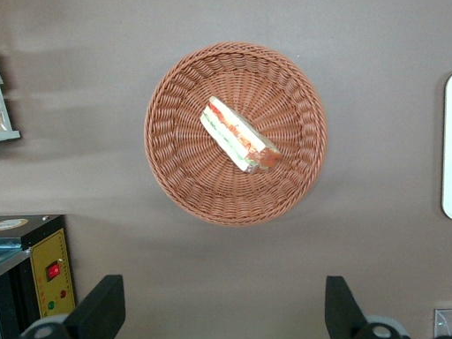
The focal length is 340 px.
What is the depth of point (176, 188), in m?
0.579
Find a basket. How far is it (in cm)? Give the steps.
Pixel: (181, 97)
Endpoints: (235, 42), (235, 225)
Apparent size = 225 - 42 = 183 px
Physical size ≈ 29.1 cm
Depth = focal length × physical size / apparent size = 340 × 29.1 / 183 = 54.1 cm
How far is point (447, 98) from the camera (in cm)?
57.6
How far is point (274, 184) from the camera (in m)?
0.598
